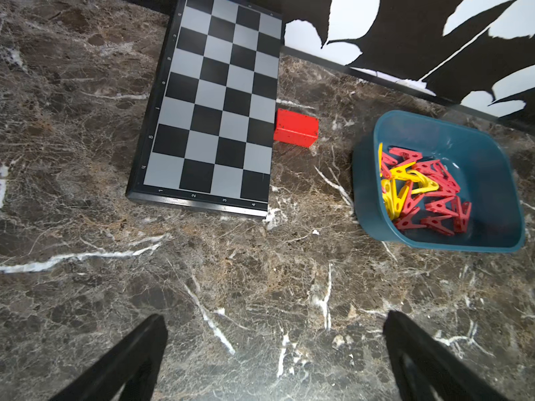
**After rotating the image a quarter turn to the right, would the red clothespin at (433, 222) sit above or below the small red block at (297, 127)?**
Below.

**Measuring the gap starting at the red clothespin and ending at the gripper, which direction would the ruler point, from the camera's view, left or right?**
Left.

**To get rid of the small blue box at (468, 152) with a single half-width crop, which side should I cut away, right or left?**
Right.

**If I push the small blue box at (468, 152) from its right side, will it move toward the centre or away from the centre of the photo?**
Toward the centre.

